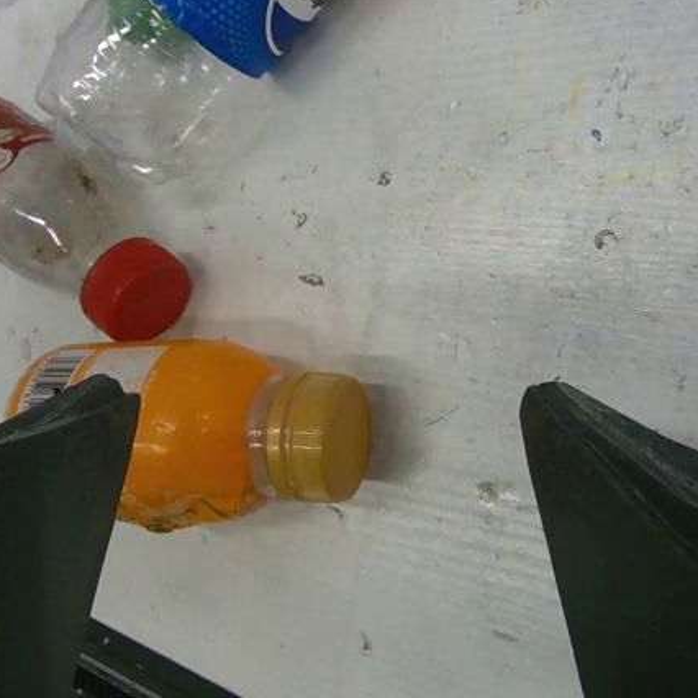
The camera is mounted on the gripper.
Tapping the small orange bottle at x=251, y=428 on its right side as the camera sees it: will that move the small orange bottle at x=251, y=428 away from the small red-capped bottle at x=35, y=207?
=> No
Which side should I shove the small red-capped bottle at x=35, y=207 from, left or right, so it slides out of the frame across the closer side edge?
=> Right
